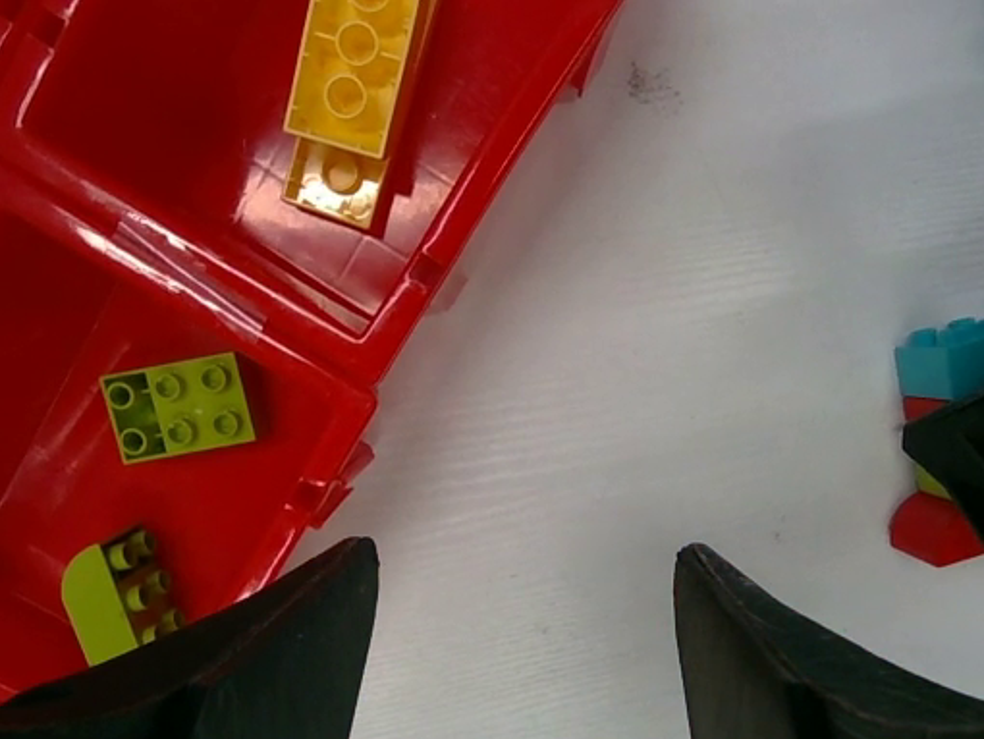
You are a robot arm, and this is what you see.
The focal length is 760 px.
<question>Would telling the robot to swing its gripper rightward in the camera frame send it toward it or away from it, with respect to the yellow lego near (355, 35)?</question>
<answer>Away from it</answer>
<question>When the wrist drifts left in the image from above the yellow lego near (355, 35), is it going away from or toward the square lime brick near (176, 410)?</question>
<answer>Toward</answer>
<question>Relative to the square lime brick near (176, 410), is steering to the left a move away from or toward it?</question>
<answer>Toward</answer>
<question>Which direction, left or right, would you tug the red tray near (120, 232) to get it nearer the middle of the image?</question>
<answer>Right</answer>
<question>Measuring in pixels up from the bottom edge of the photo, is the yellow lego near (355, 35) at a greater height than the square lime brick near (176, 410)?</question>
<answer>Yes</answer>
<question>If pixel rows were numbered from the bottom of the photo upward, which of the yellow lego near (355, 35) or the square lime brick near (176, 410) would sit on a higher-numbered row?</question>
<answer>The yellow lego</answer>
